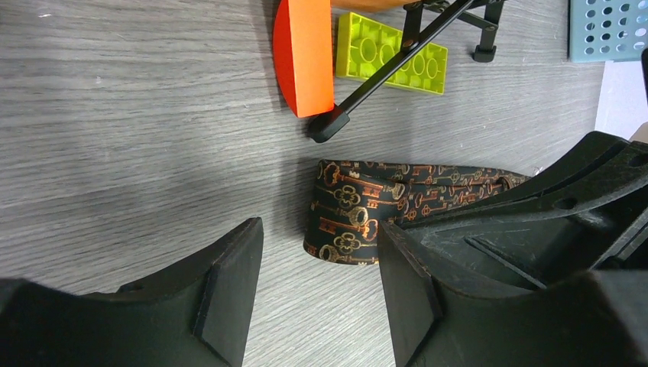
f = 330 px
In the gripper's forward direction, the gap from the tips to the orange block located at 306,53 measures 61 millimetres.
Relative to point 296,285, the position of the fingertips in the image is higher.
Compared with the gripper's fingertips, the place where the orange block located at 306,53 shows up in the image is higher.
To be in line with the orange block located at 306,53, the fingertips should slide 5 millimetres to the left.
